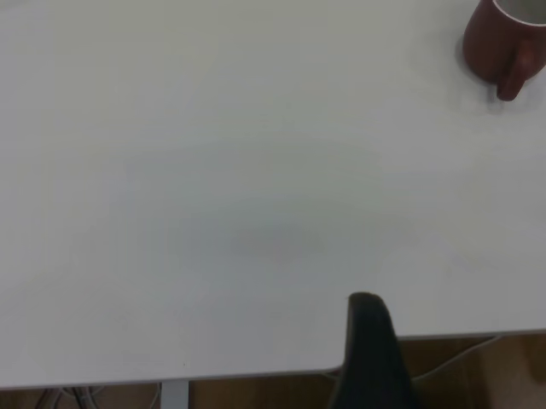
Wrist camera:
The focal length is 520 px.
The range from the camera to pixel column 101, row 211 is 516 millimetres.
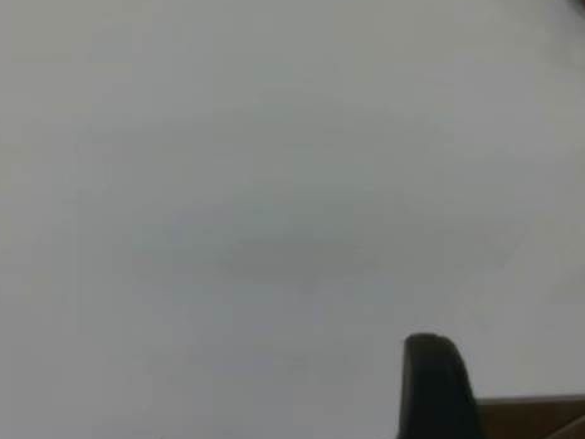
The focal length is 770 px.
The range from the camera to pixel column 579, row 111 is 546 millimetres.
